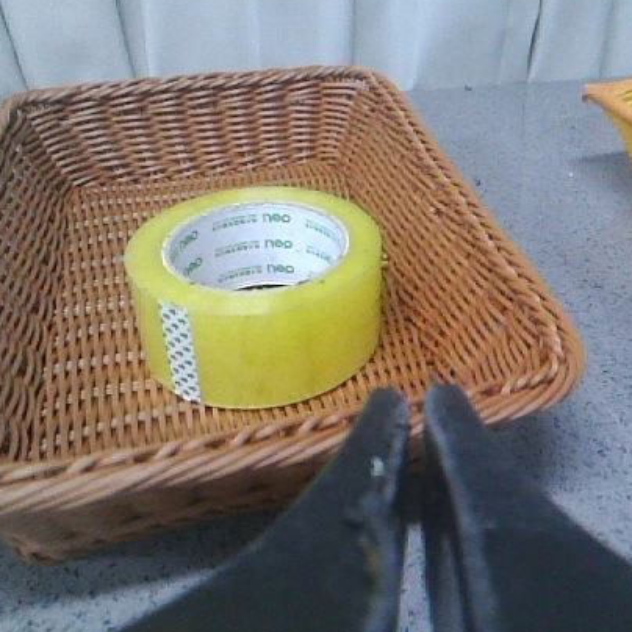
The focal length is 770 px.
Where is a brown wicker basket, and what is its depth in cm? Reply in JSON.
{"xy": [7, 211], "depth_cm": 39.2}
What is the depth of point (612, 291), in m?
0.432
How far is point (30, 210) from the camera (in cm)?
41.7
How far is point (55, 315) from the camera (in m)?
0.380
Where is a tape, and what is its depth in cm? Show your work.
Pixel: (257, 296)
Endpoints: (136, 311), (382, 283)
Apparent span = sqrt((382 - 136)^2 + (311 - 283)^2) = 248 px
Physical span ≈ 10.3 cm
Distance = focal length * physical span / apparent span = 770 * 10.3 / 248 = 32.0 cm
